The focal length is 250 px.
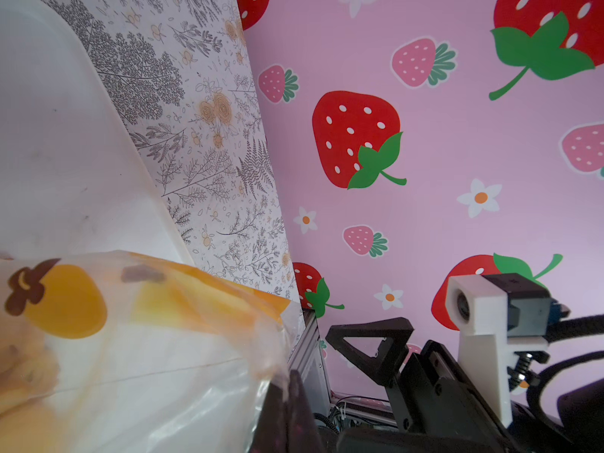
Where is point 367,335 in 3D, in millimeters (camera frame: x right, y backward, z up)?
(63, -248, -100)

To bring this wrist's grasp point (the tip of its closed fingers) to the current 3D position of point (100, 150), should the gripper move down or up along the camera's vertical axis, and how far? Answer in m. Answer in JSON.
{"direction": "up", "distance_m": 0.120}

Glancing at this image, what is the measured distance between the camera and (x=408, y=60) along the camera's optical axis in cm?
44.5

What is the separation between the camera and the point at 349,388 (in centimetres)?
72.5

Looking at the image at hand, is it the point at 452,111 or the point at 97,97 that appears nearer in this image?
the point at 97,97

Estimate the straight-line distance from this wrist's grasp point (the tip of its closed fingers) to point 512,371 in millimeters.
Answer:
149

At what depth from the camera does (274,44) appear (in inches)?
20.29

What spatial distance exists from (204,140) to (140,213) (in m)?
0.147

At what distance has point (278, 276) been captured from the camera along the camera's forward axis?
0.515 meters

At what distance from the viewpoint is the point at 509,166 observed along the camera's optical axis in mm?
434

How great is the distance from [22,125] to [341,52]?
1.529 ft

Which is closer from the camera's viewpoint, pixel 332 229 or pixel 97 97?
pixel 97 97

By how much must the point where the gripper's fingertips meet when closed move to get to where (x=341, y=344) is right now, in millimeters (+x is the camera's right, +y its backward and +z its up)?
(45, -169, -62)

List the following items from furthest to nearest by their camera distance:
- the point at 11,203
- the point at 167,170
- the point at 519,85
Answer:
1. the point at 519,85
2. the point at 167,170
3. the point at 11,203

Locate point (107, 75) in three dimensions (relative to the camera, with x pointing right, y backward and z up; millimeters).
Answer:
(-191, -241, 138)

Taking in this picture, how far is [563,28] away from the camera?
36.9cm

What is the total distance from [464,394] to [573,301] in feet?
1.506

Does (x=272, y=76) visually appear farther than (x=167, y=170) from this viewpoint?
Yes

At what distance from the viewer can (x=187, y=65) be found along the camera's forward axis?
1.113ft

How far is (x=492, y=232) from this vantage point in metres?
0.472

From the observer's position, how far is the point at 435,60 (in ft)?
1.413

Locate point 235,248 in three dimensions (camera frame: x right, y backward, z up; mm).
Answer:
(-107, -398, -33)

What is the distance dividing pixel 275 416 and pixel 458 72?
518mm

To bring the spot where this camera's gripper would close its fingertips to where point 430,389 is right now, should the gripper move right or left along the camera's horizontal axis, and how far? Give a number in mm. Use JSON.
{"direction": "right", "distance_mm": 106}

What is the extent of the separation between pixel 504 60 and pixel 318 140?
0.309 m

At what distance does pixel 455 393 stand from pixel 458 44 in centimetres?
46.0

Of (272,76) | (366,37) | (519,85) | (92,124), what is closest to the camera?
(92,124)
